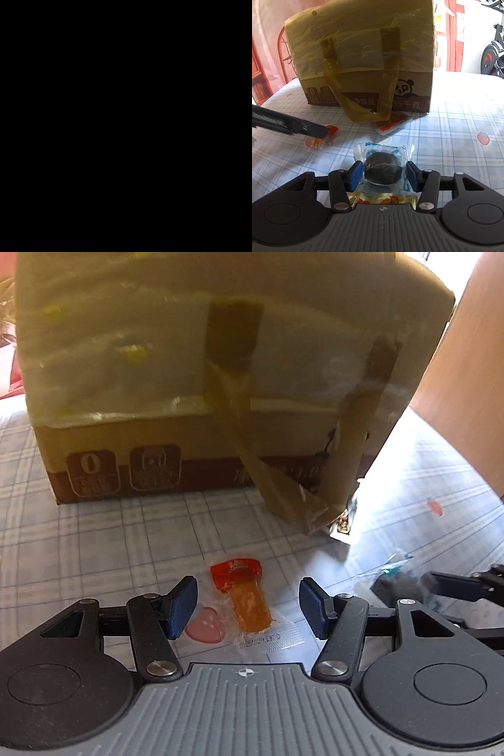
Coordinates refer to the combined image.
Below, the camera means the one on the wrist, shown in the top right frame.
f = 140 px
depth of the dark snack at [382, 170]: 5.0 inches
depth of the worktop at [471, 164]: 6.3 inches
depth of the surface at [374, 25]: 6.8 inches
